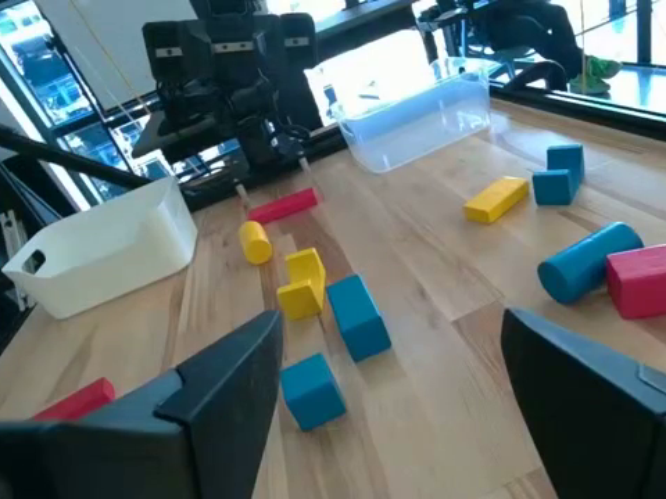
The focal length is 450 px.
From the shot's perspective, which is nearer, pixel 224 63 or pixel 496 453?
pixel 496 453

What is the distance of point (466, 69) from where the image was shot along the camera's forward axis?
0.60m

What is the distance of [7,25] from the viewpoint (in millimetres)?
2934

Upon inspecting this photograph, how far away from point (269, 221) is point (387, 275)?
9.43 inches

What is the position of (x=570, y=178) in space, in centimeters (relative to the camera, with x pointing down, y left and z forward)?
(-6.1, -20.4, 37.5)

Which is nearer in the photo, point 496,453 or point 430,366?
point 496,453

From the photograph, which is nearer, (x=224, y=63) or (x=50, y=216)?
(x=224, y=63)

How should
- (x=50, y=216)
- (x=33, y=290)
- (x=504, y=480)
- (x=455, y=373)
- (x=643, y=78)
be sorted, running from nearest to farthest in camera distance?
1. (x=504, y=480)
2. (x=455, y=373)
3. (x=33, y=290)
4. (x=50, y=216)
5. (x=643, y=78)

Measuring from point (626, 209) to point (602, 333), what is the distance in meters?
0.14

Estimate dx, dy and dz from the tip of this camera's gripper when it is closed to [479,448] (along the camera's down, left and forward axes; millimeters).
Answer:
(86, -62, 125)

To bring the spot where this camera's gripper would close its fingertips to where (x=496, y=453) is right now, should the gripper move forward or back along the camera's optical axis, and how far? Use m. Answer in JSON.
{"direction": "forward", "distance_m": 0.119}

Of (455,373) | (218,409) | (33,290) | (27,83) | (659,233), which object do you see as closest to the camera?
(218,409)

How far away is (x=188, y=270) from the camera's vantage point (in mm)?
550

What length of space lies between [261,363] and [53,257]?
0.63 metres

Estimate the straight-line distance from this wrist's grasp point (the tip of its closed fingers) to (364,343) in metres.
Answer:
0.21

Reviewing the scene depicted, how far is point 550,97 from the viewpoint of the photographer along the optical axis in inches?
22.26

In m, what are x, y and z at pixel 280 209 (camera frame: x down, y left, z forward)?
(-0.051, 0.066, 0.585)

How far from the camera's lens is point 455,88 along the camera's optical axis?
1.835 ft

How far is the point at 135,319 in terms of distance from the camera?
0.49 meters

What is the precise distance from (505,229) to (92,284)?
0.46m

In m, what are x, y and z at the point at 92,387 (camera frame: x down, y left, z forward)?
(0.116, 0.201, 0.383)

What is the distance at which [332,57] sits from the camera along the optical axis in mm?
1146

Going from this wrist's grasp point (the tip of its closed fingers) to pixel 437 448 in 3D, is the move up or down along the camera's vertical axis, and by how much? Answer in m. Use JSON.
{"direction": "down", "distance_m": 0.090}

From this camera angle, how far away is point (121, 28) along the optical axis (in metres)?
2.80

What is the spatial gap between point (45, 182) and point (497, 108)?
331.4cm

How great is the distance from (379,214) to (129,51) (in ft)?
9.72

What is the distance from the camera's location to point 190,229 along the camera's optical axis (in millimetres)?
609
